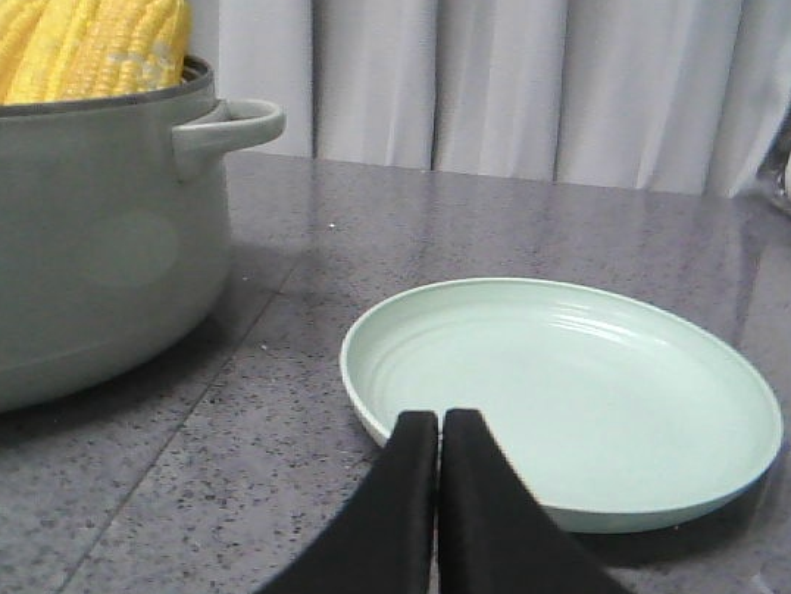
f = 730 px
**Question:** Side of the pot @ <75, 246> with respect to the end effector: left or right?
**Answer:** Left

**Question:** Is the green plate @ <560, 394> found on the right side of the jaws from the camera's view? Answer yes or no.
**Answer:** Yes

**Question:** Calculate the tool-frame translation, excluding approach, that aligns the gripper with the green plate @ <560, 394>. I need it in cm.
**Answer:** Right: 6 cm, down: 11 cm

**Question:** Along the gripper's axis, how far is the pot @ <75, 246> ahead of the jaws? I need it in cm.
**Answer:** 17 cm

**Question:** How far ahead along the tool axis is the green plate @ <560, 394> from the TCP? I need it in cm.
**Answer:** 21 cm

